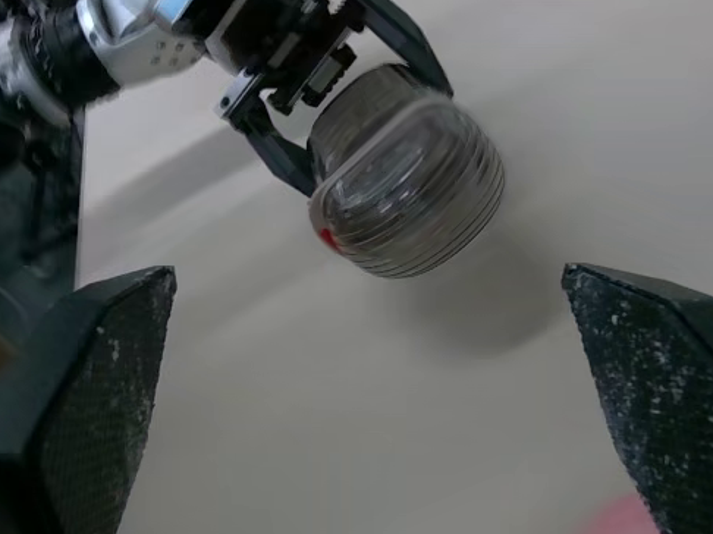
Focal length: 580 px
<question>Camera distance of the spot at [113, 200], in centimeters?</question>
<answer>about 45.8 centimeters</answer>
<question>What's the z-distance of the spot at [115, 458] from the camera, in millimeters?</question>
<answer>about 71 millimeters</answer>
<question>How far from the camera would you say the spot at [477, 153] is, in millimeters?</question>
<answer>about 216 millimeters</answer>
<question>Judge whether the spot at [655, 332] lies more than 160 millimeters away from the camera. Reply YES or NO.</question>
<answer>NO</answer>
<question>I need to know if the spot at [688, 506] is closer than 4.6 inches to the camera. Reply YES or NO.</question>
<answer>YES</answer>
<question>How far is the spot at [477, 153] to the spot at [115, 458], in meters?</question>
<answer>about 0.177 meters</answer>
